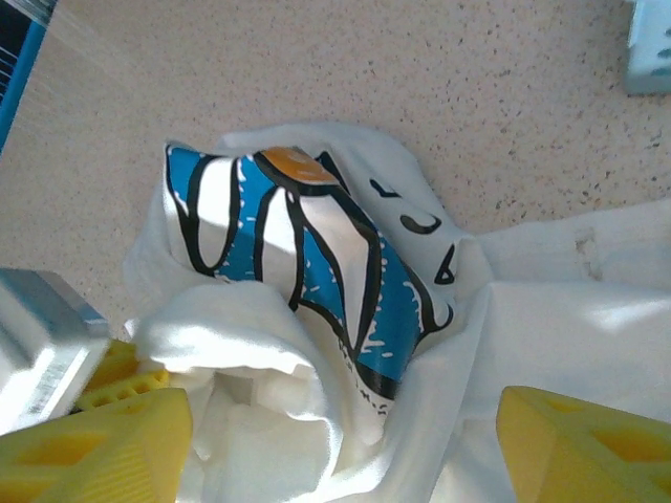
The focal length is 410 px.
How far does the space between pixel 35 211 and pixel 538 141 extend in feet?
1.889

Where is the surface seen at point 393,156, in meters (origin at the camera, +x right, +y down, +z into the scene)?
(0.039, -0.069, 0.286)

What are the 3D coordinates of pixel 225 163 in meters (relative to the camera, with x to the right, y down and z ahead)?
(-0.054, -0.044, 0.198)

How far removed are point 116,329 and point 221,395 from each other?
219 mm

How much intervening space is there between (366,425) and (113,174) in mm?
416

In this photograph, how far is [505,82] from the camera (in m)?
0.276

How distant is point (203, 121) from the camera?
0.412 meters

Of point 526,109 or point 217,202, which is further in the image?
point 526,109

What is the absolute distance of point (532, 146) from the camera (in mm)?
256

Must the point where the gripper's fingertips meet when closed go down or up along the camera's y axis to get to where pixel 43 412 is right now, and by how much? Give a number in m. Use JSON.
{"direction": "down", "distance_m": 0.020}

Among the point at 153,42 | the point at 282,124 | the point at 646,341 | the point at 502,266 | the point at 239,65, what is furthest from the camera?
the point at 153,42

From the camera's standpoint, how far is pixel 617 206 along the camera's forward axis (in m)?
0.227

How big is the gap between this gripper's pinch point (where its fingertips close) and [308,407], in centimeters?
10.6

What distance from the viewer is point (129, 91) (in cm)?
49.2

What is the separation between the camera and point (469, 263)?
0.829 ft

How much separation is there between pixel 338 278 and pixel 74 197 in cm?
42.1

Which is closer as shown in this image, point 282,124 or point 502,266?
point 502,266

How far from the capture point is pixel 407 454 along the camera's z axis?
0.646 feet

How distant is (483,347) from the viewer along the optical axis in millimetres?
238

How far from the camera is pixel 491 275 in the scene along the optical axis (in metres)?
0.246

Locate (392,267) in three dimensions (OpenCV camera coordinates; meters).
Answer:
(0.025, 0.005, 0.183)

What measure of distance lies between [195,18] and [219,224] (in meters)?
0.361

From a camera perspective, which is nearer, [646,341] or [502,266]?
[646,341]

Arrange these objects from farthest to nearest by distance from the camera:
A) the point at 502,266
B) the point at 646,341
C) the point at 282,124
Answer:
1. the point at 282,124
2. the point at 502,266
3. the point at 646,341

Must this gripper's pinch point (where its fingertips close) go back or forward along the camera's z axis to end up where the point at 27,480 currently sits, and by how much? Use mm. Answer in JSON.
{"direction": "back", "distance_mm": 35}

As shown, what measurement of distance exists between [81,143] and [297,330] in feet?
1.510

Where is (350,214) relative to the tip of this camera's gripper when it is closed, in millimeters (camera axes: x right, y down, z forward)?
(5, -53, 92)
